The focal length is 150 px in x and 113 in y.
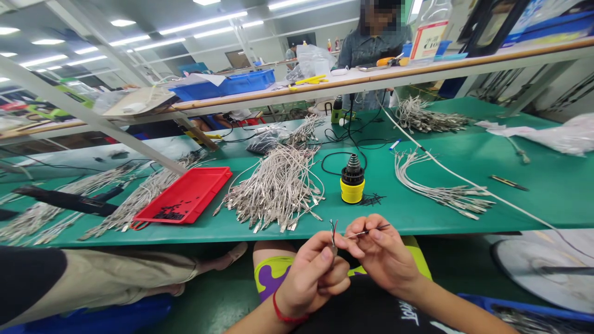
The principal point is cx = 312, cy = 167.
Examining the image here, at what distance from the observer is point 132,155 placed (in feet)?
4.43

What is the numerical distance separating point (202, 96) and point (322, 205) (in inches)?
27.50

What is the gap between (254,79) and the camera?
0.50m

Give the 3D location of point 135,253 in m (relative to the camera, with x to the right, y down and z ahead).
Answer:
(-0.949, 0.614, 0.784)

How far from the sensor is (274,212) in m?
0.54

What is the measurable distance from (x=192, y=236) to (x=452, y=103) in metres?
1.87

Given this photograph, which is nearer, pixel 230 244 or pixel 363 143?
pixel 363 143

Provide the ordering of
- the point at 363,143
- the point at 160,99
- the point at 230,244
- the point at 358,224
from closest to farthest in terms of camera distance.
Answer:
the point at 358,224
the point at 160,99
the point at 363,143
the point at 230,244

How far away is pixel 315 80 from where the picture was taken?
0.47m

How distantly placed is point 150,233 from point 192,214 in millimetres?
214

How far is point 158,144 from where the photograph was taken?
1304 mm

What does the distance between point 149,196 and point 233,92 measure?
80.2cm

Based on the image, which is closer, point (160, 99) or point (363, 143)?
point (160, 99)

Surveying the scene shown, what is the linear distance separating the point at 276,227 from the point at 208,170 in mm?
585

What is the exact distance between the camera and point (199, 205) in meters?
0.62

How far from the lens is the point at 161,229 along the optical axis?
0.60m

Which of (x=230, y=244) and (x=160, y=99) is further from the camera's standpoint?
(x=230, y=244)

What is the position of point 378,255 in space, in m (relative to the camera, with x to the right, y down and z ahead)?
(0.104, 0.184, 0.228)

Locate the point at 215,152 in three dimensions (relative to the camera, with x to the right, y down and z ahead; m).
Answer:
(-0.699, -0.139, 1.056)

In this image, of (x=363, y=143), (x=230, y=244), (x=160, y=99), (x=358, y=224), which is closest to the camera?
(x=358, y=224)

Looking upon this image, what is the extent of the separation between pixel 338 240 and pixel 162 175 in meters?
1.17

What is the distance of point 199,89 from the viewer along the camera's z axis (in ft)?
1.68

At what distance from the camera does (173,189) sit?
76.3 centimetres
